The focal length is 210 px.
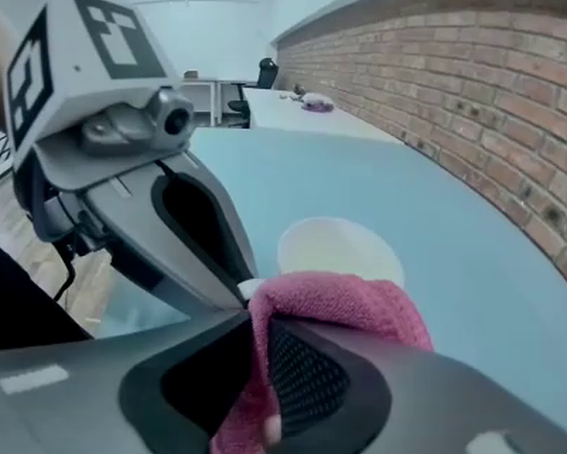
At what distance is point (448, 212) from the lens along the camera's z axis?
0.390 metres

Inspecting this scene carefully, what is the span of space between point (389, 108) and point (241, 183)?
852 millimetres

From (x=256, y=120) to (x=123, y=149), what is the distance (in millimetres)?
739

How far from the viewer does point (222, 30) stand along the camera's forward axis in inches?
106.22

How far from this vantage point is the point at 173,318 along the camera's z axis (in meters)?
0.168

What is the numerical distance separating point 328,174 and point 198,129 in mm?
433

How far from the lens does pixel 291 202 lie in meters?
0.337

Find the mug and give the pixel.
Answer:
(338, 248)

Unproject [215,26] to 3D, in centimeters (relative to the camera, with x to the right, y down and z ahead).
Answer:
(-110.1, -343.7, 263.2)

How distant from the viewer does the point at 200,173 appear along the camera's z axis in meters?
0.134

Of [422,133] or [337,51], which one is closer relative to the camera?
[422,133]

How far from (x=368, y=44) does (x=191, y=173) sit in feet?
4.224

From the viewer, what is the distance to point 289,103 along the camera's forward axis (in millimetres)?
1126

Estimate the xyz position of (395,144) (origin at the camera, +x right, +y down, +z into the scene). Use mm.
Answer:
(427, -301, 729)

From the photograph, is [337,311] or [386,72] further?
[386,72]

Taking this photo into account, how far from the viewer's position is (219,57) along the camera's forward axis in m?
2.982

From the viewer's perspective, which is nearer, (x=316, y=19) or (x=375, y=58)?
(x=375, y=58)

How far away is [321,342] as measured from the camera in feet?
0.253
